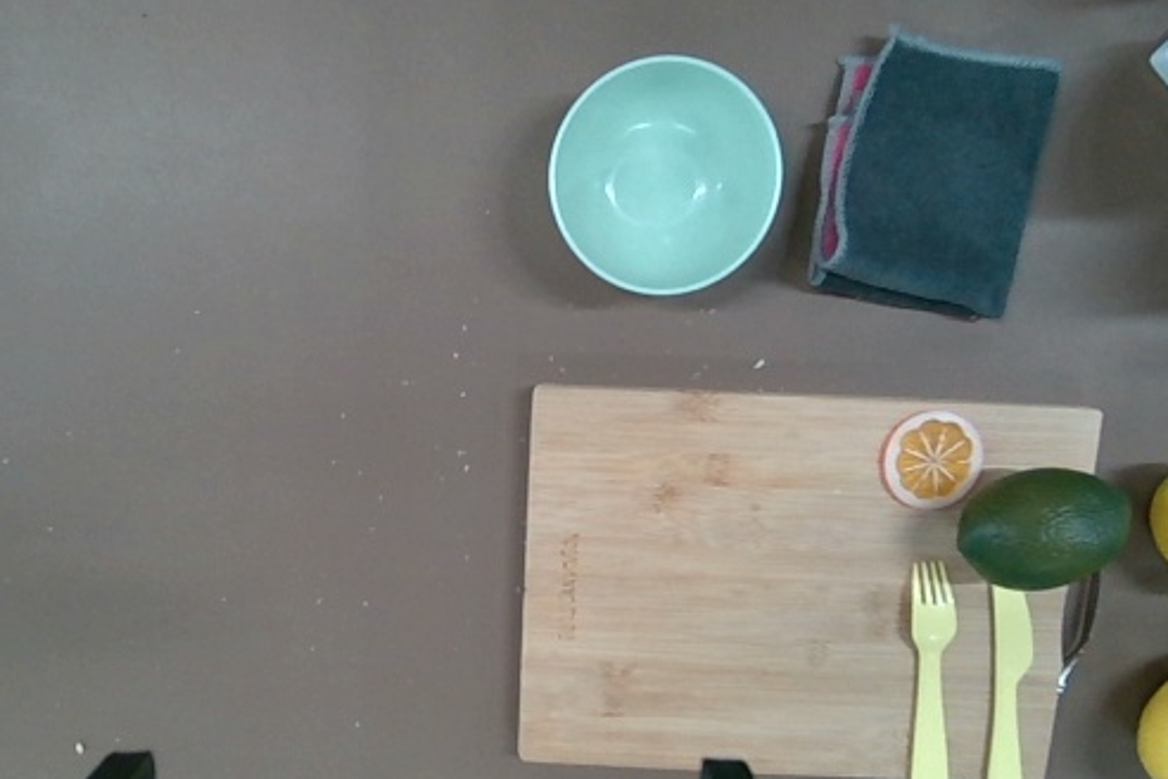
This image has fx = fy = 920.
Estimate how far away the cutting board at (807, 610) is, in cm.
57.7
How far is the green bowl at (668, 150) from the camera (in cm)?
46.0
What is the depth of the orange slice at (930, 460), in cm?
52.4
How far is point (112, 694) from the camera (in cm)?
59.9
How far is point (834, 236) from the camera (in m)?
0.494
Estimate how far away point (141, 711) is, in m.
0.600
